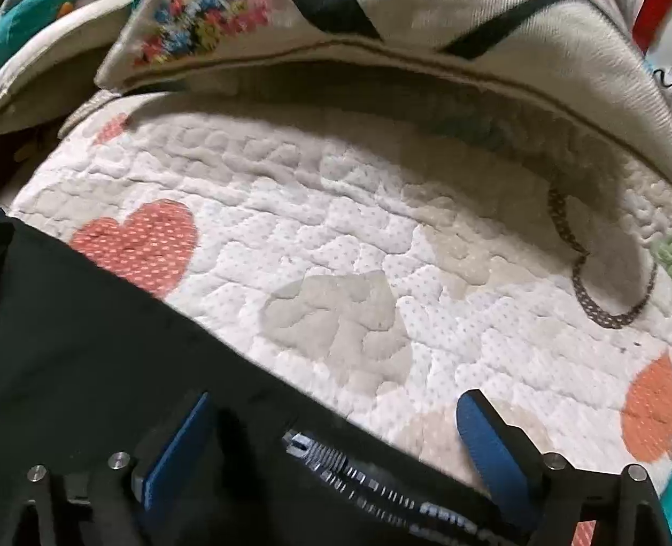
### Is the metal zipper seen at (342, 472) less than 160 mm out from the lens?
Yes.

### If you stretched a string from point (564, 328) straight to point (298, 297), how long would it be? In millimeters, please. No need to be exact.
152 mm.

### Is there a quilt in view?
Yes.

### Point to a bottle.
Not in this picture.

